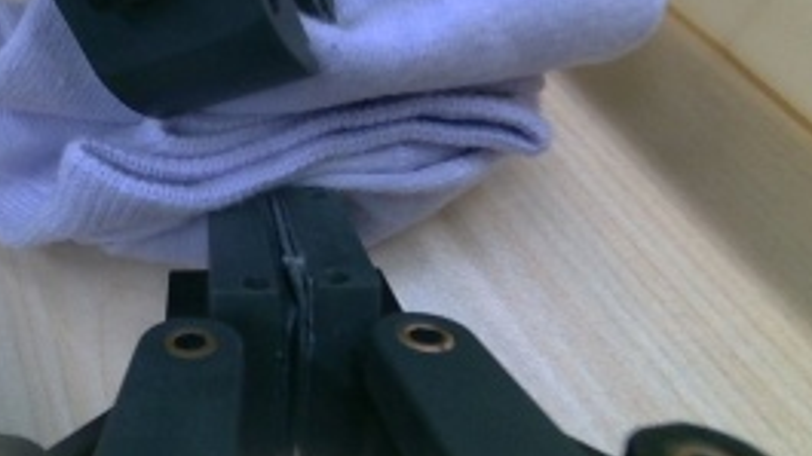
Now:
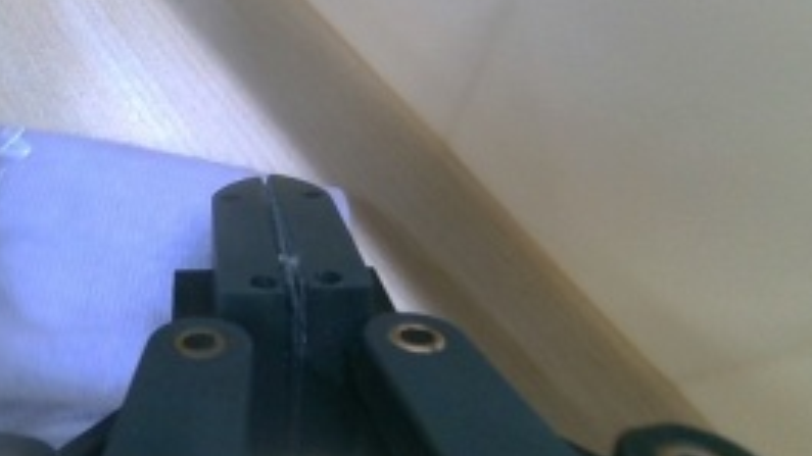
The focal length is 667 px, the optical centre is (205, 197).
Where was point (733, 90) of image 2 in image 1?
out of view
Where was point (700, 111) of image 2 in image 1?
out of view
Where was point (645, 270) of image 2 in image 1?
out of view
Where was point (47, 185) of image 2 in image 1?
hidden
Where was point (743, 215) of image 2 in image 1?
out of view
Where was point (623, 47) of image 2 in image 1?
out of view
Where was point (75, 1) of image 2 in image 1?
out of view
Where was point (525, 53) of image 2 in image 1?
out of view
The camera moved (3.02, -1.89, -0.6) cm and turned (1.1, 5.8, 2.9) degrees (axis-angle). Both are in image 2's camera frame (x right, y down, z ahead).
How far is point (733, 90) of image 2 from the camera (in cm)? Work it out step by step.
Match in image 1: out of view, so can't triangulate
Depth ≈ 7.3 cm
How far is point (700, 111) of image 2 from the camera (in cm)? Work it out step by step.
Match in image 1: out of view, so can't triangulate
Depth ≈ 7.8 cm
